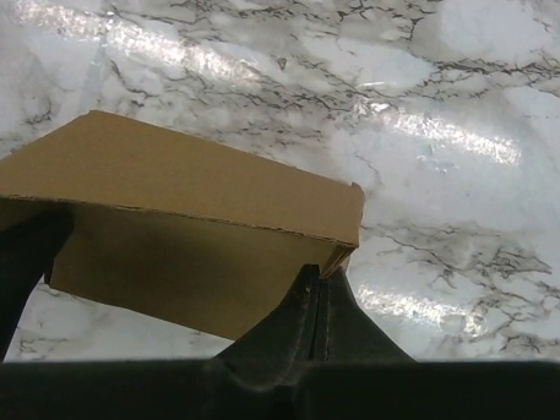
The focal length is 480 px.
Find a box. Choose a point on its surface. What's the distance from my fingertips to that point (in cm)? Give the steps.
Where the fingertips would meet: pixel (323, 276), depth ≈ 14.9 cm
Box: pixel (196, 232), depth ≈ 17.2 cm
Ahead = object depth − fingertip depth = 17.2 − 14.9 = 2.3 cm
Right of the fingertips ≈ -4.6 cm
Down from the fingertips ≈ -1.3 cm
Distance = √(ahead² + right² + down²) = √(2.3² + (-4.6)² + (-1.3)²) = 5.3 cm
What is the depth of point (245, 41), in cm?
26.7
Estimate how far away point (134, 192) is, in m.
0.135
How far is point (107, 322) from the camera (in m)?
0.287
